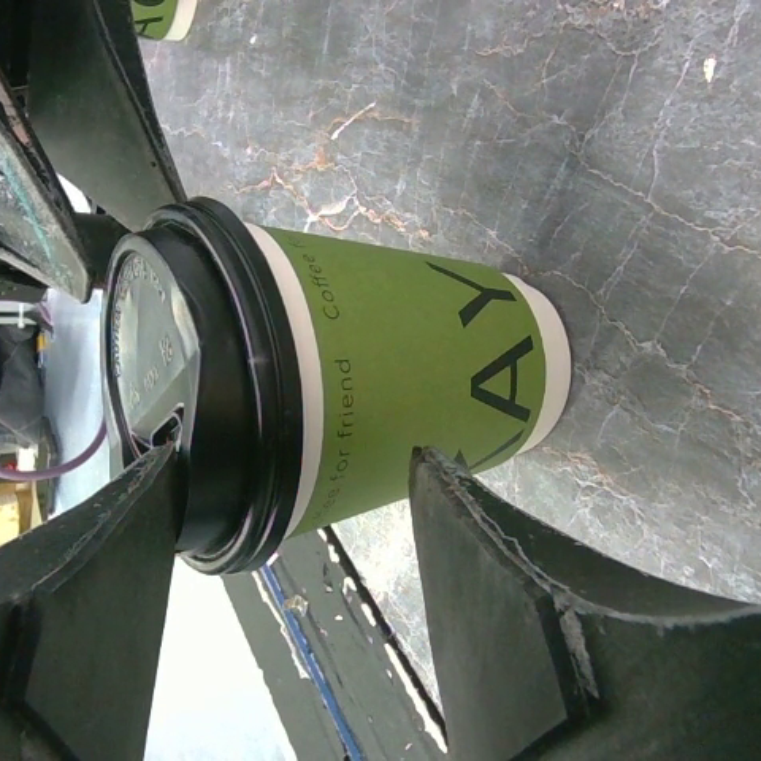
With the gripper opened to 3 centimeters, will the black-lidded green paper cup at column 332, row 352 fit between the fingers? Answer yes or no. No.
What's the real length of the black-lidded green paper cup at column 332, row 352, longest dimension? About 11.5 centimeters.
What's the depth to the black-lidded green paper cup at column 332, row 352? About 14.7 centimeters.
